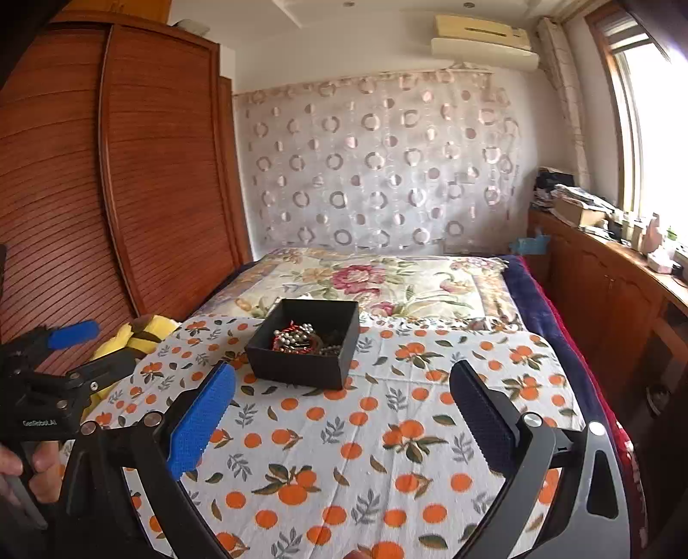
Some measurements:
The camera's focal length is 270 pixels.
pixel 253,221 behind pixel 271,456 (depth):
82.9 inches
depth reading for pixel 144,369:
14.0 inches
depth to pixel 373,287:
45.5 inches
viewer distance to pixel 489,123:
59.4 inches
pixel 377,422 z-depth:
10.4 inches
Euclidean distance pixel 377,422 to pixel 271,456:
4.7 inches
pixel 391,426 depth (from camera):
10.0 inches
